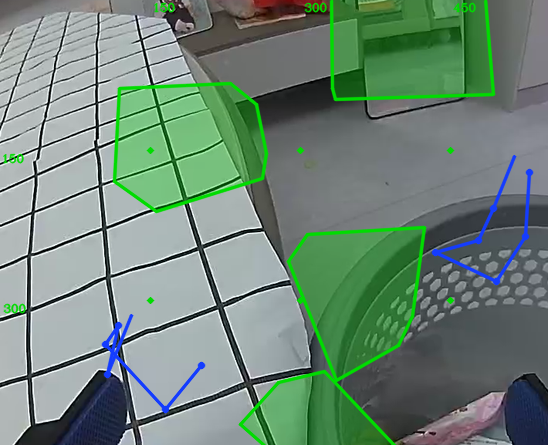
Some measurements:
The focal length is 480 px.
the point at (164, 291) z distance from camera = 20.3 centimetres
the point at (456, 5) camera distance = 145.1 centimetres
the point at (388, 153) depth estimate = 141.9 centimetres
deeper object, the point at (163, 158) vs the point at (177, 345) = the point at (163, 158)
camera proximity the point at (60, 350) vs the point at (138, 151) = the point at (60, 350)
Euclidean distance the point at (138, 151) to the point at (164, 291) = 11.8 centimetres
